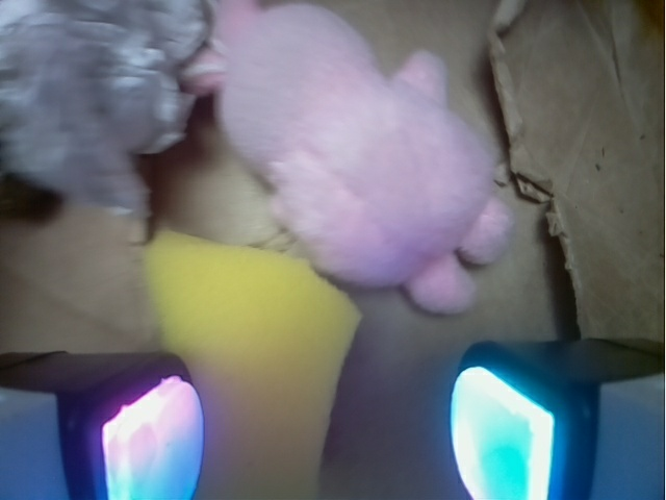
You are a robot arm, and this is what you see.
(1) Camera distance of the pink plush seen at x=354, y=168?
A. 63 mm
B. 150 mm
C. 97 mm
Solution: A
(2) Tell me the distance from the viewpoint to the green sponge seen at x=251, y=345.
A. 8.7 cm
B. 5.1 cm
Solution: A
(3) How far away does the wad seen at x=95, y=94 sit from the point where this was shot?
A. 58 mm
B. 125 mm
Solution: A
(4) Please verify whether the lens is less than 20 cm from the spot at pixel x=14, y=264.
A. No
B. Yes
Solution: B
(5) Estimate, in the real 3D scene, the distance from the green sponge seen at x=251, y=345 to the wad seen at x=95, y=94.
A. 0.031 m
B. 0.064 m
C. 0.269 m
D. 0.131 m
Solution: B
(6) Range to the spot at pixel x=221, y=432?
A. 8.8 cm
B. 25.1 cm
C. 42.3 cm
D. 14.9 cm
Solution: A
